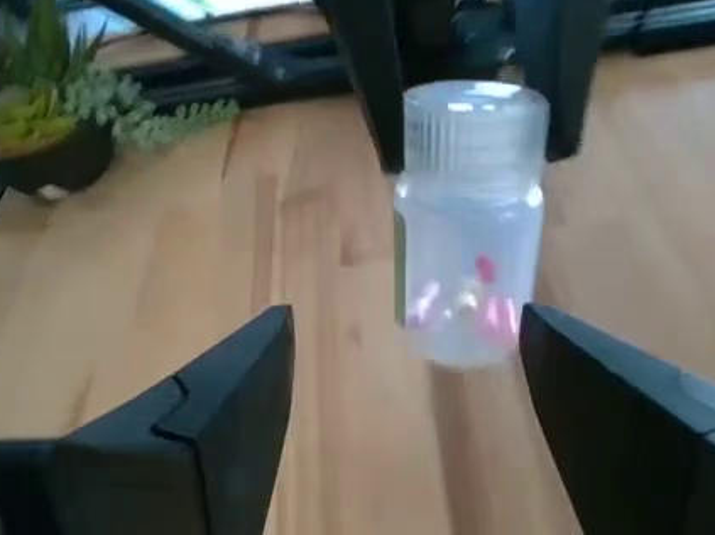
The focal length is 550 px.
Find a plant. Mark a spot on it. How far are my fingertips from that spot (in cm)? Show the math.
Where the fingertips would meet: at (416, 323), depth ~ 10.9 cm
Plant: at (103, 98), depth ~ 39.7 cm
Forward = object depth - fingertip depth = 39.7 - 10.9 = 28.8 cm
Right of the fingertips ~ -20.0 cm
Down from the fingertips ~ -11.5 cm
Distance = sqrt(forward**2 + right**2 + down**2) = sqrt(28.8**2 + (-20.0)**2 + (-11.5)**2) = 36.9 cm
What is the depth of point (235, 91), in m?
0.45
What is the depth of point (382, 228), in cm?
35.5
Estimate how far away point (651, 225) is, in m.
0.33
